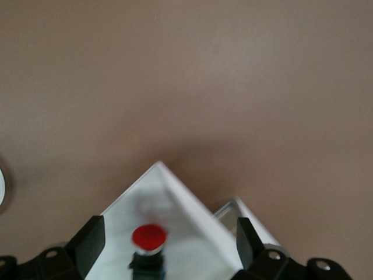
Q1. Should the end effector go left or right so it's aligned with the red button at (148, 238)?
A1. left

Q2. how much further forward from the fingertips to the red button at (148, 238)
A2. 3.2 inches

